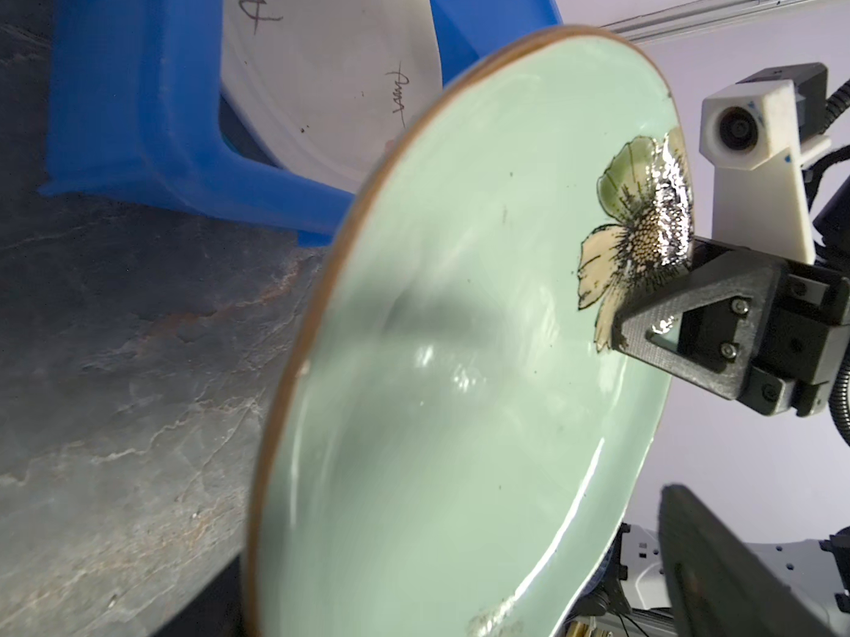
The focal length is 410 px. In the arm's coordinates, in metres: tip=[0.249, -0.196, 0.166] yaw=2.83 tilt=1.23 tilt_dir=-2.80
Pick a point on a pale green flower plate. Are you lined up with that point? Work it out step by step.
Pale green flower plate: pixel (460, 432)
Where the gripper would land if it went straight down: (102, 450)
Gap right in the image ≈ 0.022 m
Gap up in the image ≈ 0.012 m
Image right, in the arm's axes = (cos(yaw), sin(yaw)) = (cos(2.83), sin(2.83)) = (-0.952, 0.307)
Image up, in the arm's axes = (-sin(yaw), cos(yaw)) = (-0.307, -0.952)
Move = gap right · image right + gap up · image up = 0.022 · (-0.952, 0.307) + 0.012 · (-0.307, -0.952) = (-0.025, -0.005) m
Target = tip + move = (0.249, -0.196) + (-0.025, -0.005) = (0.224, -0.201) m
Length of the move = √((-0.025)² + (-0.005)²) = 0.025 m
Lined up (within 0.02 m)? 0.025 ≥ 0.02, so no
